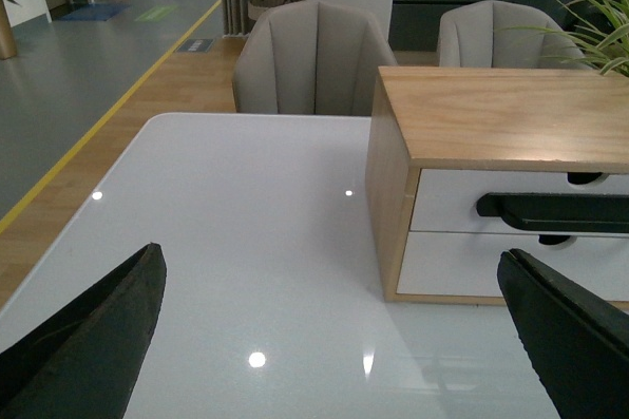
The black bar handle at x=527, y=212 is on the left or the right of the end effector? The black bar handle at x=527, y=212 is positioned to the gripper's right.
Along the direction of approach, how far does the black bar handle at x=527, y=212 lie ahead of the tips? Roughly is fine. The approach-axis offset between the TCP and the black bar handle at x=527, y=212 is 10 in.
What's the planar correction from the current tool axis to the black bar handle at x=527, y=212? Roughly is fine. To line the gripper up with the black bar handle at x=527, y=212 in its own frame, it should move 9 in right and 7 in down.
